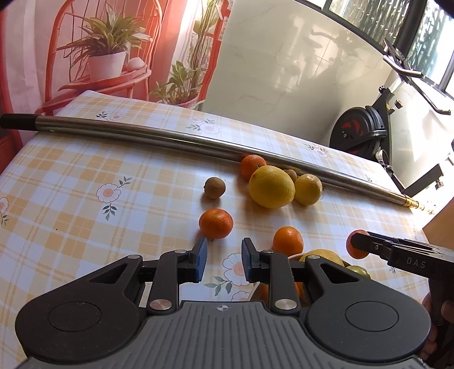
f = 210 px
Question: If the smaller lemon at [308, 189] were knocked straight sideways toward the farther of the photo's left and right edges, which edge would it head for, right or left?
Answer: left

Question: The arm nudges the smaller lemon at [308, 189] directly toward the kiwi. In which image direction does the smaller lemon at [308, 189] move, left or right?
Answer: left

